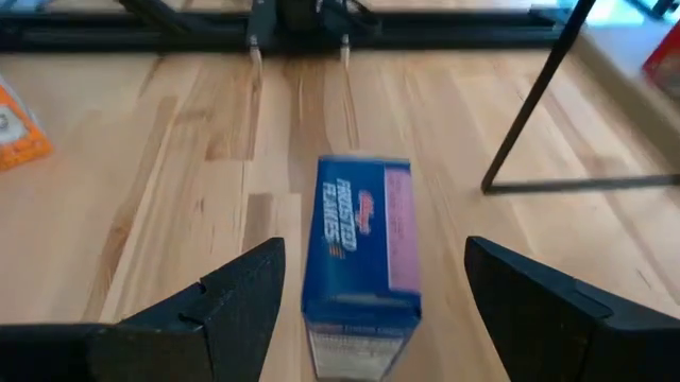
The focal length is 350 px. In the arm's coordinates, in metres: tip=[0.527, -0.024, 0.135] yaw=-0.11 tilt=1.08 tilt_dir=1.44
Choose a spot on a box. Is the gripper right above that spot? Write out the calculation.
Box: at (361, 246)
Where the gripper would land: (376, 269)
Offset right in the picture ≈ -0.005 m
Offset up in the picture ≈ 0.009 m
Picture right, in the arm's axes = (cos(yaw), sin(yaw)) = (cos(-0.11), sin(-0.11)) = (0.994, -0.110)
Picture up, in the arm's axes = (-sin(yaw), cos(yaw)) = (0.110, 0.994)
Move = offset right × picture right + offset up × picture up = -0.005 × (0.994, -0.110) + 0.009 × (0.110, 0.994) = (-0.004, 0.009) m
Goal = tip + move = (0.527, -0.024) + (-0.004, 0.009) = (0.523, -0.015) m
Distance to move = √((-0.004)² + 0.009²) = 0.010 m
Lined up (within 0.02 m)? 0.010 < 0.02, so yes
